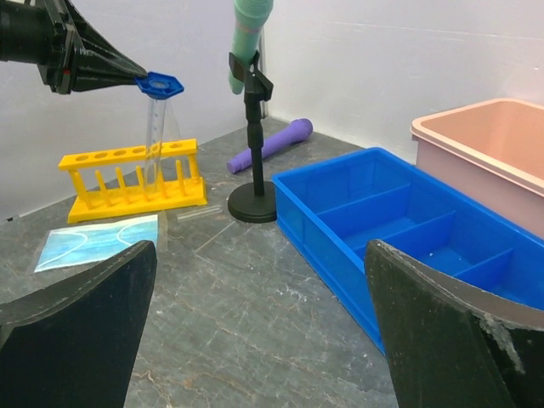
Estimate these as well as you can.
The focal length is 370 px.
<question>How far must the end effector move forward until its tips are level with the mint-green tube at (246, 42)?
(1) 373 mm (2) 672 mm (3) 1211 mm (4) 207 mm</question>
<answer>(1) 373 mm</answer>
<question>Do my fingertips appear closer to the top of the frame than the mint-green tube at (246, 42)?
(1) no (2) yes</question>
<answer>(1) no</answer>
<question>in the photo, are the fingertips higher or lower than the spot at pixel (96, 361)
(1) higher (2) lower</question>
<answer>(1) higher</answer>
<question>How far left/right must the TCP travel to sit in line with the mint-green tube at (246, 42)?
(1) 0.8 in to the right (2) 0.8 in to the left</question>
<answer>(2) 0.8 in to the left</answer>
